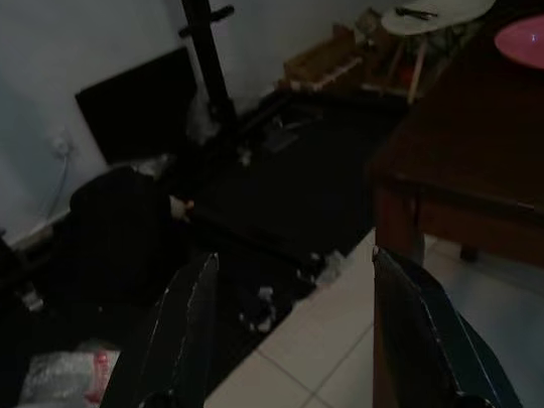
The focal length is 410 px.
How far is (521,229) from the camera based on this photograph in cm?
33.0

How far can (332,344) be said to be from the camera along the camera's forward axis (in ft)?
3.17

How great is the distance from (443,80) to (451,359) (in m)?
0.52

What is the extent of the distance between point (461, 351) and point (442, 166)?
0.33m

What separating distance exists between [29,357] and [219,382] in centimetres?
47.6

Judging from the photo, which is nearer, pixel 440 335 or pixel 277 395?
pixel 440 335

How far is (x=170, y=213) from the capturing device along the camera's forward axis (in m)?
1.11

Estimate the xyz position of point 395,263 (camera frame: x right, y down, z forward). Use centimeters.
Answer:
(3.0, 1.5, 9.9)

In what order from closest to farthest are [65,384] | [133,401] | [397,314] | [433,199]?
[133,401] → [397,314] → [433,199] → [65,384]

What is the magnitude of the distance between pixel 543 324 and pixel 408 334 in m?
1.05

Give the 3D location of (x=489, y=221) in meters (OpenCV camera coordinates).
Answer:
(0.182, 0.015, 0.343)

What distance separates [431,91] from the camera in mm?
501

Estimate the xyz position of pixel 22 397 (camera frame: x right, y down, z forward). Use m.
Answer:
(-0.539, 0.419, 0.855)

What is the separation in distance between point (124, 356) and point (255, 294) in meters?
0.99

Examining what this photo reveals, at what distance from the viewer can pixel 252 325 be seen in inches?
39.67

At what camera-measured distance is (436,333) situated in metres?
0.07

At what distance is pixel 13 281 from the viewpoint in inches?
42.20

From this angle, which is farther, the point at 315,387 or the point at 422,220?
the point at 315,387

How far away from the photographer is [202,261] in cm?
10.4

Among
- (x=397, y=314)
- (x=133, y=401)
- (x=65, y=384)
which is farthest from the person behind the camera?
(x=65, y=384)

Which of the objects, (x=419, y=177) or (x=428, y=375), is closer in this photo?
(x=428, y=375)

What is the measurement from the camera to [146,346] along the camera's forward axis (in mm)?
75
